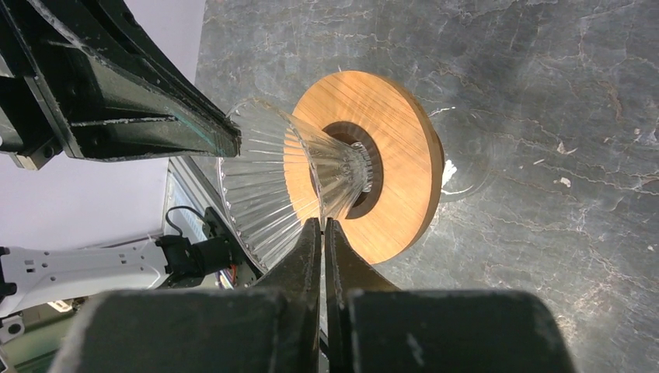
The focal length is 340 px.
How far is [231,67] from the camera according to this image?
1.810ft

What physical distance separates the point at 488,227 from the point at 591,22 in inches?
6.58

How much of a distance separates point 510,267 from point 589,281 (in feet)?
0.180

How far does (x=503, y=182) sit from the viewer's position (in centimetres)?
28.0

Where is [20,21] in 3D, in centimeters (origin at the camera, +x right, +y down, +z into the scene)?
(-12.1, -6.5, 13.1)

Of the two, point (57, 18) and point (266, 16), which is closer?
point (57, 18)

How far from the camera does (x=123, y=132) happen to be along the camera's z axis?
7.20 inches

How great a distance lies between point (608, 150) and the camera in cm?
22.8

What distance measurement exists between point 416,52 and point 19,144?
30.0 cm

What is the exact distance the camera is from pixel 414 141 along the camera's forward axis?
0.172 m

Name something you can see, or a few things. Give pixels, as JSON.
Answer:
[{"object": "ring", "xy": [403, 155]}]

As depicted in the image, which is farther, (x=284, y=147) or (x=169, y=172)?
(x=169, y=172)

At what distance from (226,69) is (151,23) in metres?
0.181

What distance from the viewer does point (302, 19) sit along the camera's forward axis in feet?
1.370

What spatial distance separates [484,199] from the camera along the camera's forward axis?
294mm

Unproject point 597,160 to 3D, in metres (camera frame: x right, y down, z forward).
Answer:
(0.190, -0.019, 0.234)

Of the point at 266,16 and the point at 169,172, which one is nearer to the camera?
the point at 266,16

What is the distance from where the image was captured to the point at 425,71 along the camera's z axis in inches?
12.38
